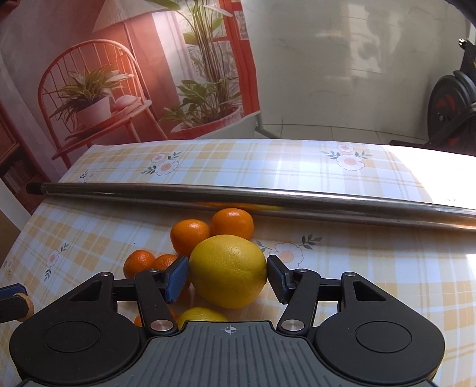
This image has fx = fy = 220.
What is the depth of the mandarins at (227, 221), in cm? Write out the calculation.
Real size ≈ 3.9 cm
Edge pixels: (211, 220), (254, 225)
Size in pixels = √((254 - 211)² + (225 - 220)²) = 43 px
Depth = focal length · real size / size in pixels = 220 · 3.9 / 43 = 20.0 cm
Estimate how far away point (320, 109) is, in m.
1.112
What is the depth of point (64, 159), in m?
0.703
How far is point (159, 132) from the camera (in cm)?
86.2
